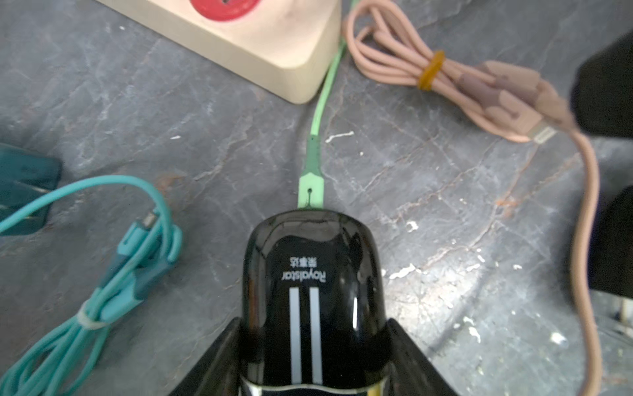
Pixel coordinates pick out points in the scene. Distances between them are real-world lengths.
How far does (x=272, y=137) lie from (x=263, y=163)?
1.5 centimetres

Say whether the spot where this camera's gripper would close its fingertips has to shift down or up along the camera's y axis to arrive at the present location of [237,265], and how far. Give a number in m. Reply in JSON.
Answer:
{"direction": "up", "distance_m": 0.018}

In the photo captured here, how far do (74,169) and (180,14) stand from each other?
103 millimetres

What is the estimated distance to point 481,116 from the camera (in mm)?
102

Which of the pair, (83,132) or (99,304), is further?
(83,132)

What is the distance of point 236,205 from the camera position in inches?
4.74

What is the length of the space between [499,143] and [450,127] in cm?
2.6

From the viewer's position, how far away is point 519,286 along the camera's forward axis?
0.110 m

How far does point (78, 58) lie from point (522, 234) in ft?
0.865

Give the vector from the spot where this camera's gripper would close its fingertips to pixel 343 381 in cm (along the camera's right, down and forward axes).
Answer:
(0.9, 0.4, -2.5)

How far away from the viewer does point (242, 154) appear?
12.2cm

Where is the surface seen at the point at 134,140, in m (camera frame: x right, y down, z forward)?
(-0.103, -0.032, 0.126)

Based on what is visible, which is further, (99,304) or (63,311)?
(63,311)

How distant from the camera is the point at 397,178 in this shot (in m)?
0.117

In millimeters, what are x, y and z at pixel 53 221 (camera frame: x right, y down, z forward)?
(-148, 11, 126)

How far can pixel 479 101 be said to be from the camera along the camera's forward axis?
9.8 centimetres

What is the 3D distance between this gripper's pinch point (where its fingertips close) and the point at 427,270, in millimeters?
63

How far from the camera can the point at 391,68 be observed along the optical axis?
11.1cm

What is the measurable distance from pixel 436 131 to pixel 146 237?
0.496 feet

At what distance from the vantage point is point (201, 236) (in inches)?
4.74

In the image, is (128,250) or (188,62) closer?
(128,250)

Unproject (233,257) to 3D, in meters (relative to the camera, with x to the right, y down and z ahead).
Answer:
(-0.043, 0.029, 0.119)

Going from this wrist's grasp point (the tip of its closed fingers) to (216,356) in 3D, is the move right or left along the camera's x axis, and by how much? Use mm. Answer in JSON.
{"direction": "left", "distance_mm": 31}

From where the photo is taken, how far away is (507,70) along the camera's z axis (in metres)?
0.105

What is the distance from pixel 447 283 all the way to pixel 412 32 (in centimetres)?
11.7
